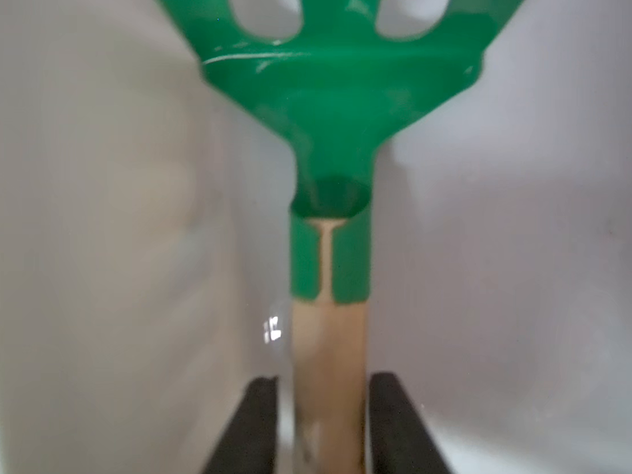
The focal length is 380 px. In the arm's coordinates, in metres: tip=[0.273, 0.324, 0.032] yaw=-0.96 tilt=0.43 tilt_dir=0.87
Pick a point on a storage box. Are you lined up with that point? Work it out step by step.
Storage box: at (627, 148)
Where the gripper would land: (321, 406)
Error right in the picture ~ 0.073 m
Error up in the picture ~ 0.060 m
Picture right, in the arm's axes = (cos(yaw), sin(yaw)) = (cos(-0.96), sin(-0.96)) = (0.574, -0.819)
Picture up, in the arm's axes = (-sin(yaw), cos(yaw)) = (0.819, 0.574)
Move = error right * picture right + error up * picture up = 0.073 * (0.574, -0.819) + 0.060 * (0.819, 0.574) = (0.091, -0.025) m
Target = tip + move = (0.273, 0.324) + (0.091, -0.025) = (0.364, 0.299) m
Length of the move = sqrt(0.091**2 + (-0.025)**2) = 0.094 m
Lined up (within 0.02 m)? 0.094 >= 0.02, so no
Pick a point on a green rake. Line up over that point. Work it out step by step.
Green rake: at (336, 76)
Where the gripper would land: (321, 406)
Error right in the picture ~ 0.004 m
Error up in the picture ~ 0.074 m
Picture right, in the arm's axes = (cos(yaw), sin(yaw)) = (cos(-0.96), sin(-0.96)) = (0.574, -0.819)
Picture up, in the arm's axes = (-sin(yaw), cos(yaw)) = (0.819, 0.574)
Move = error right * picture right + error up * picture up = 0.004 * (0.574, -0.819) + 0.074 * (0.819, 0.574) = (0.063, 0.039) m
Target = tip + move = (0.273, 0.324) + (0.063, 0.039) = (0.336, 0.363) m
Length of the move = sqrt(0.063**2 + 0.039**2) = 0.074 m
Already lined up (within 0.02 m)? 0.074 >= 0.02, so no
